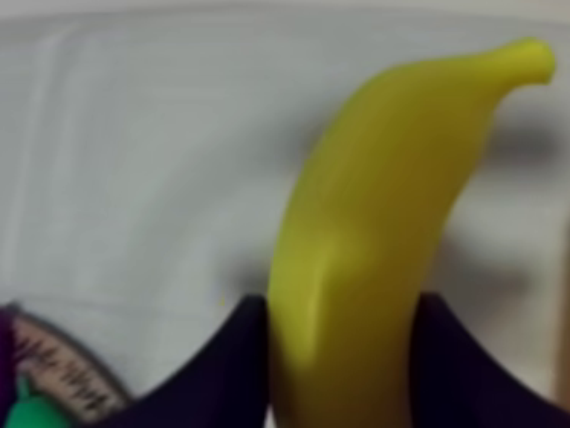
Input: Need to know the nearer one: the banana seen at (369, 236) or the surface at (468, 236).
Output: The banana seen at (369, 236)
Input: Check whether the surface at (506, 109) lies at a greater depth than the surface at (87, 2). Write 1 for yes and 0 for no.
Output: 0
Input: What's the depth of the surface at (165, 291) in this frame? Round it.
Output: ~36 cm
